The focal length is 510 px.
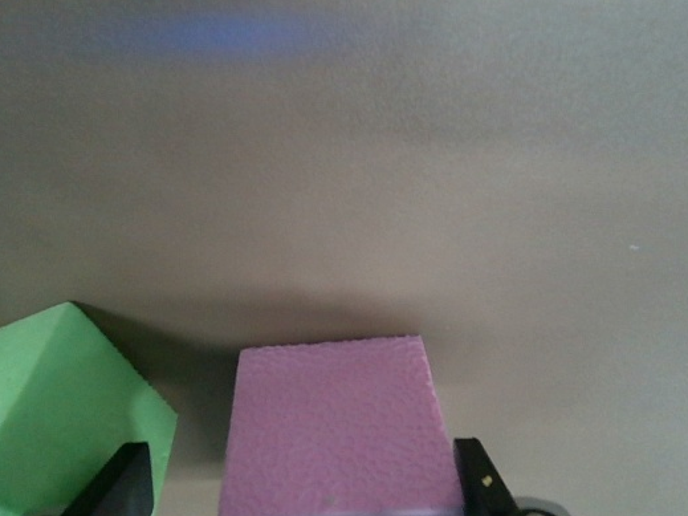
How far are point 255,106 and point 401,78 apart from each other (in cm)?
3.5

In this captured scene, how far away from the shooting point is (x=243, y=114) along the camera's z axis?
4.83 inches

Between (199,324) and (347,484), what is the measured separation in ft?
0.22

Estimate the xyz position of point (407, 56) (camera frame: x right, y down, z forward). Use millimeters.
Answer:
(15, -46, 117)

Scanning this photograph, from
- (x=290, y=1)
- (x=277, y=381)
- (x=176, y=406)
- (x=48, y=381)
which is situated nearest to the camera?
(x=290, y=1)

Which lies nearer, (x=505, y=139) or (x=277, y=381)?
(x=505, y=139)

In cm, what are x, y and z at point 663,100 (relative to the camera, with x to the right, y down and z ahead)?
(7.9, -3.9, 12.7)

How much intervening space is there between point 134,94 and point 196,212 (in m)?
0.03

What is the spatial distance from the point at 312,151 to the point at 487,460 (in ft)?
0.30

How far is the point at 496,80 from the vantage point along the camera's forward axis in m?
0.12

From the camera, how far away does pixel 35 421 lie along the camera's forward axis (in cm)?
12.2

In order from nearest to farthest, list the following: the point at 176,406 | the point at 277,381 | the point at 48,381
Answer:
1. the point at 48,381
2. the point at 277,381
3. the point at 176,406

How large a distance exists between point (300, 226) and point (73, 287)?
0.229 ft

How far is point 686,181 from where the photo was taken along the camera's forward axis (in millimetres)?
140

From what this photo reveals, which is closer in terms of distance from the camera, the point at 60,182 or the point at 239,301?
the point at 60,182

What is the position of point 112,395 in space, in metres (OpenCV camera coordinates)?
(-0.069, 0.041, 0.151)

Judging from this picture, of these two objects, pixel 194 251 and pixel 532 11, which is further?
pixel 194 251

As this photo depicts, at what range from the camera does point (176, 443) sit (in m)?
0.19

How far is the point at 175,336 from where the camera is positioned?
161mm

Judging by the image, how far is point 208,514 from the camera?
21.9cm

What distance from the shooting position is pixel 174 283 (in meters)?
0.15

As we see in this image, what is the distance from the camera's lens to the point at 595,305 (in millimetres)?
164

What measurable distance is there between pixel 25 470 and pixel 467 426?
0.475ft
